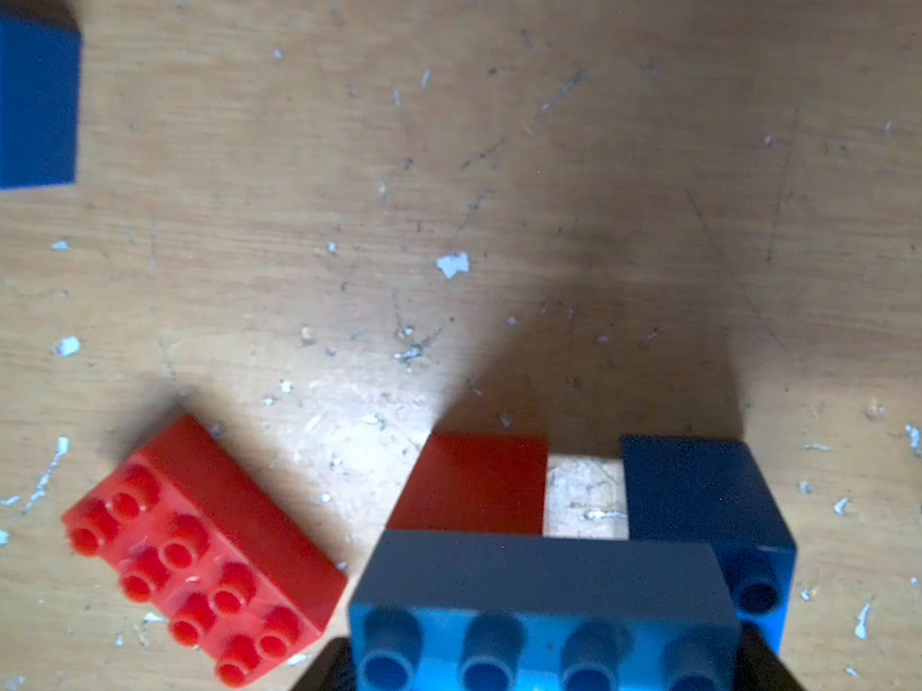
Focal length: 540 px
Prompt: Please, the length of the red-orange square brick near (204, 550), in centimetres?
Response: 6.0 cm.

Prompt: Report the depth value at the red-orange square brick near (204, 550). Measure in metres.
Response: 0.132 m.

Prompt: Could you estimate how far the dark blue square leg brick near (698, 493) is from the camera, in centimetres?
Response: 11.4 cm.

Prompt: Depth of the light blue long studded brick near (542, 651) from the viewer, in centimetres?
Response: 8.0 cm.

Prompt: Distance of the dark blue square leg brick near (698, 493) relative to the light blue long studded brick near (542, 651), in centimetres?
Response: 5.0 cm.

